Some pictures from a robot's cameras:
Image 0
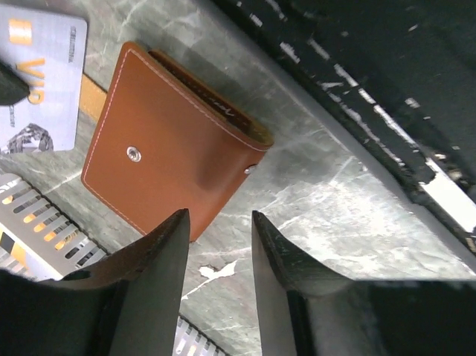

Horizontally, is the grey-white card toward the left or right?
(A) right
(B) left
B
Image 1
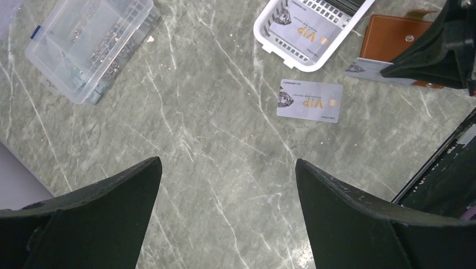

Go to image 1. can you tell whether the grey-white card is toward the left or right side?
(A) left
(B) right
B
